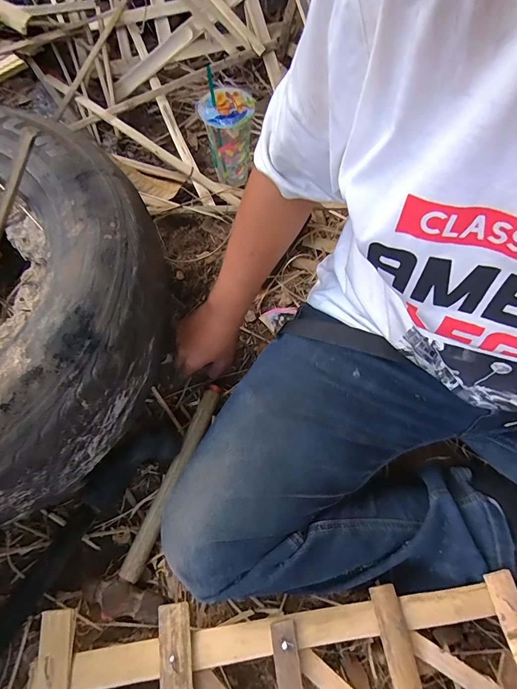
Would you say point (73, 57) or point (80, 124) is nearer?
point (80, 124)

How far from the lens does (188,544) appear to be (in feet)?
1.132

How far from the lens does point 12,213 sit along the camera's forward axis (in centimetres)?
49.0

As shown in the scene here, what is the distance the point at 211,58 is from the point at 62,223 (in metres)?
0.736

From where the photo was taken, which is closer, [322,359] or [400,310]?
[400,310]

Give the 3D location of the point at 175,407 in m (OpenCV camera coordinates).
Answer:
(-0.122, 0.093, 0.544)

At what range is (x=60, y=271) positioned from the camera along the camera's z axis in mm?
407

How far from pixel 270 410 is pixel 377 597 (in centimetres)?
24.1

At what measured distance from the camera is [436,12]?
170mm

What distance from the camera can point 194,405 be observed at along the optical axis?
556 millimetres

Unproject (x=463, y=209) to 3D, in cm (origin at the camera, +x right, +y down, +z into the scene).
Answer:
(12.3, -8.1, 22.2)

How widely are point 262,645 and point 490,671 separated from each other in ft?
0.988

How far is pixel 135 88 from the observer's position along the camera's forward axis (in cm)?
79.4

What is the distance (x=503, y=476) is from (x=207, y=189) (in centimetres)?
65.3

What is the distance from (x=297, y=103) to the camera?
0.287m

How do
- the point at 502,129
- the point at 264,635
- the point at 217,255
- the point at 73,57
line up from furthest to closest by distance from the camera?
1. the point at 73,57
2. the point at 217,255
3. the point at 264,635
4. the point at 502,129

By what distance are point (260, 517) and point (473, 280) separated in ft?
0.894

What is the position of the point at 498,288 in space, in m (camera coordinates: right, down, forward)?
(0.166, -0.039, 0.256)

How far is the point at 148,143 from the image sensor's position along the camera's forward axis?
684mm

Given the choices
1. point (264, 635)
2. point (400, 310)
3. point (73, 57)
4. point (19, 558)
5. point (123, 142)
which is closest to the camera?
point (400, 310)

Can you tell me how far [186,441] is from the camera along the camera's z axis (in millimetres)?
505

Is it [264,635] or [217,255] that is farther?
[217,255]

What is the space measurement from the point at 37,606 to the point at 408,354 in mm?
510
